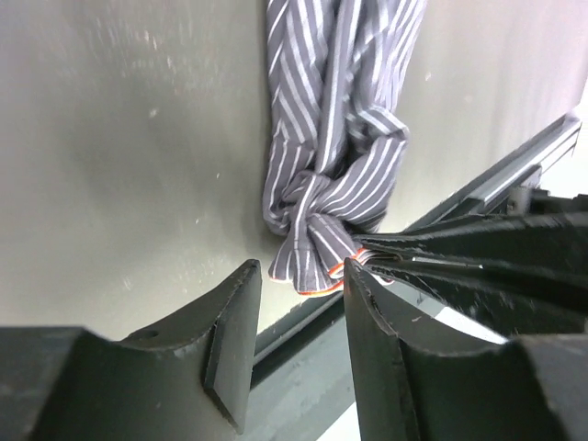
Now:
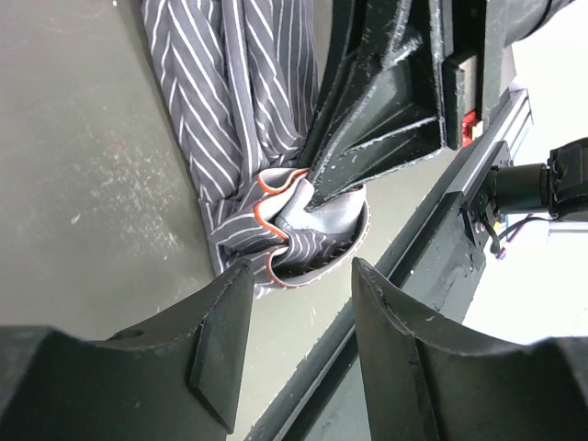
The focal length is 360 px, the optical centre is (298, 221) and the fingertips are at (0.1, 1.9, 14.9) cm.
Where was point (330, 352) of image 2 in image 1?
[317, 305]
